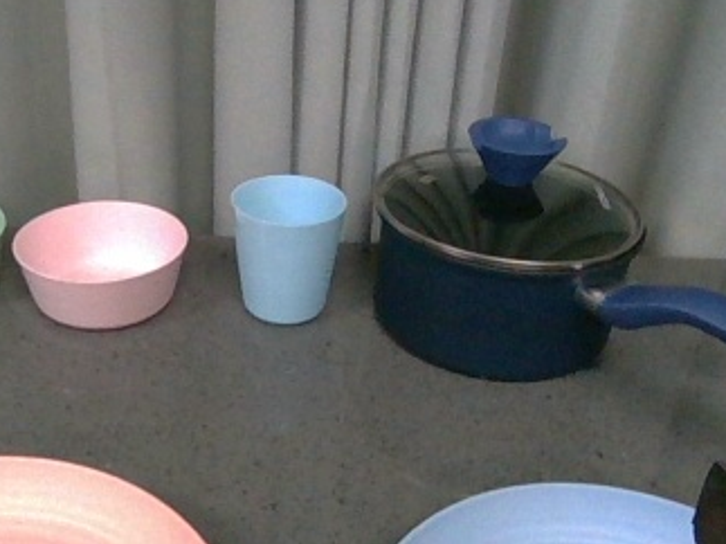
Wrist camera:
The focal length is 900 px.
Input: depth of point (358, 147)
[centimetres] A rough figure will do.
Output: 66 cm
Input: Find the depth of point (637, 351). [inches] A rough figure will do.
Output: 24 in
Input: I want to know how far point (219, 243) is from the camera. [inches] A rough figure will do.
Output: 27 in
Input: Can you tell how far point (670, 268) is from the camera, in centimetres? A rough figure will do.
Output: 72 cm
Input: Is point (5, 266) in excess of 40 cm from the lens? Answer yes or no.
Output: yes
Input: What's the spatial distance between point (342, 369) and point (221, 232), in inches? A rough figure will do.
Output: 8 in
